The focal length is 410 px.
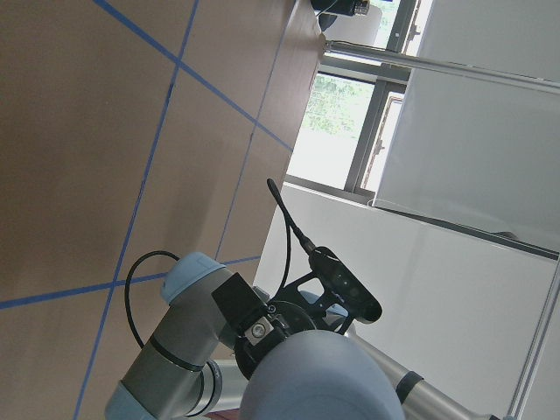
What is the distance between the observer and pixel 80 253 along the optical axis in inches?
23.81

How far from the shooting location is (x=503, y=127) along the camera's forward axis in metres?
2.484

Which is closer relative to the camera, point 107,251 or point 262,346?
point 262,346

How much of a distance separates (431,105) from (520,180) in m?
0.704

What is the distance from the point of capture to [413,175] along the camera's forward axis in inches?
103.07

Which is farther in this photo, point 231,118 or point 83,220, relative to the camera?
point 231,118

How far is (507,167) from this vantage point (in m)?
2.473

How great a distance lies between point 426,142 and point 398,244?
0.682 m

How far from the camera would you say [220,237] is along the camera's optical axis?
1.076 meters

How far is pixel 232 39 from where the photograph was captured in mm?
828

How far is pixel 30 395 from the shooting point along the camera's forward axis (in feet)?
1.953

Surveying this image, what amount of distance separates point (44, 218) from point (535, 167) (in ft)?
8.731

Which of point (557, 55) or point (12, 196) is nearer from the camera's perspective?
point (12, 196)

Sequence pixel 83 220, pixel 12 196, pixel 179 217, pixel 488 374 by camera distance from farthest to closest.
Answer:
pixel 488 374 → pixel 179 217 → pixel 83 220 → pixel 12 196

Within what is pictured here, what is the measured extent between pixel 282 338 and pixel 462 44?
9.234 feet

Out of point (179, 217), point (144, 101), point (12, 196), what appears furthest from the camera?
point (179, 217)

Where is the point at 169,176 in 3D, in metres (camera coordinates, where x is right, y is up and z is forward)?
(-0.208, 0.067, 0.763)

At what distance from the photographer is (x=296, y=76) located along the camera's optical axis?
124.0 centimetres

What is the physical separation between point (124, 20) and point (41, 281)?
0.372 m

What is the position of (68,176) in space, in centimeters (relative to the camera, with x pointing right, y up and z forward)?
(-28.2, 4.7, 54.2)

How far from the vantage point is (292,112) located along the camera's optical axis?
4.269 ft

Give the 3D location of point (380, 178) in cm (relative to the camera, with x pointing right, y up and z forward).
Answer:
(66.3, 21.7, 268.9)

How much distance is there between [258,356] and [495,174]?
8.537ft
